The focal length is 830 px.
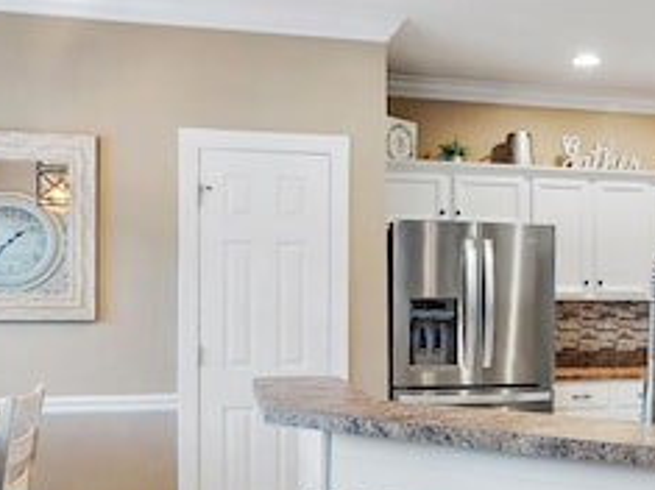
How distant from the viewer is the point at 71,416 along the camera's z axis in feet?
12.6

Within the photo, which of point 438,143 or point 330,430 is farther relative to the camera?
point 438,143

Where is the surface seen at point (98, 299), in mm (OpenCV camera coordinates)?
(-985, 258, 3885)

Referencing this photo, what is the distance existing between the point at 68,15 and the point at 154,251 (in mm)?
1088

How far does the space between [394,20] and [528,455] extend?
2.81 m

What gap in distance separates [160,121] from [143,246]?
57 cm

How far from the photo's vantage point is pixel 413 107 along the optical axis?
513 centimetres

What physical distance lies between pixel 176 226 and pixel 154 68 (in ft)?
2.37

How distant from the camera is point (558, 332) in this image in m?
5.16

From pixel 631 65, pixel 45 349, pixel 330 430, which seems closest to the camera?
pixel 330 430

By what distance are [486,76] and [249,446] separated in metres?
2.61

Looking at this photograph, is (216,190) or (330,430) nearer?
(330,430)

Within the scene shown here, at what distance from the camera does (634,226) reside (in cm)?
494

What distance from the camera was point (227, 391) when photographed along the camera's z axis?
3.90m

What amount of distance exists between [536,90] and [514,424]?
3846 millimetres

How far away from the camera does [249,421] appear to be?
391 cm

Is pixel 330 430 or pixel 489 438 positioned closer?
pixel 489 438

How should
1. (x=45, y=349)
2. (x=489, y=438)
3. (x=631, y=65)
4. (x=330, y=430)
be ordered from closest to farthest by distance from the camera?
(x=489, y=438)
(x=330, y=430)
(x=45, y=349)
(x=631, y=65)

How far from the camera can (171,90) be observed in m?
4.00

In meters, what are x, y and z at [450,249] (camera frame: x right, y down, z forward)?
(0.64, 0.03, 4.21)

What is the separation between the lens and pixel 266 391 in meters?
2.48

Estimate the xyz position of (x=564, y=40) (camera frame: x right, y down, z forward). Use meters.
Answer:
(1.24, -1.05, 4.24)

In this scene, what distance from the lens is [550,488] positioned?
1.66 metres
